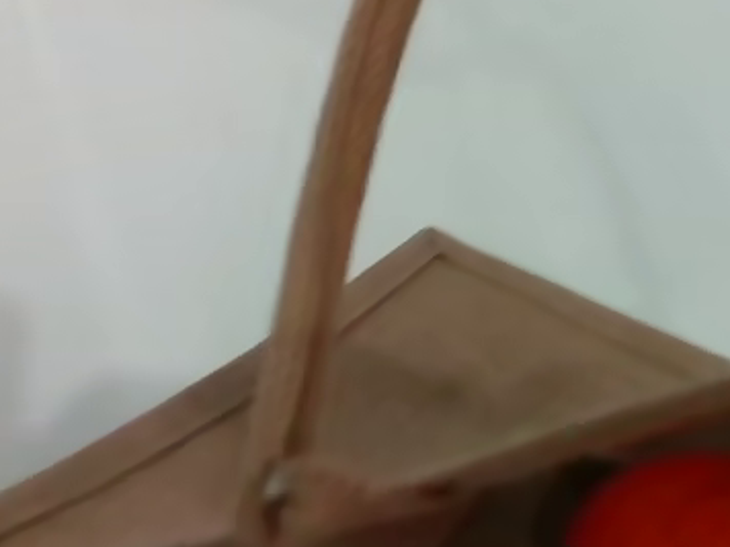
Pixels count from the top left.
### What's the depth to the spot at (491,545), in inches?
14.8 inches

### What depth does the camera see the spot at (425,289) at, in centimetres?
45.7 centimetres

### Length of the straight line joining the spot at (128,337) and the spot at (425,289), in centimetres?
11.3 centimetres

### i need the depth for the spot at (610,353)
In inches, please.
16.7 inches

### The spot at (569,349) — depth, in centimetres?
42.7 centimetres

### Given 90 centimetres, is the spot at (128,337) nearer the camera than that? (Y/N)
Y

